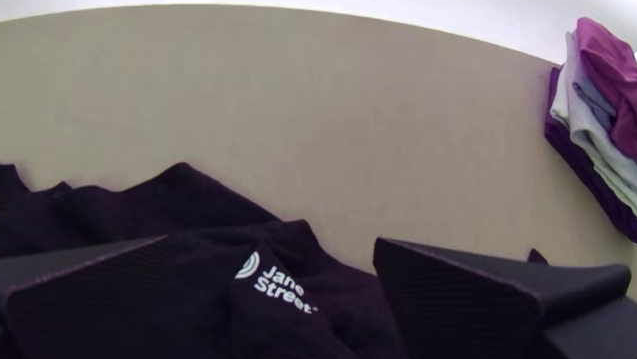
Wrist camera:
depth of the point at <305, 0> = 38 cm.
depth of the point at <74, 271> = 5 cm.
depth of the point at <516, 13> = 44 cm.
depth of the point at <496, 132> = 37 cm.
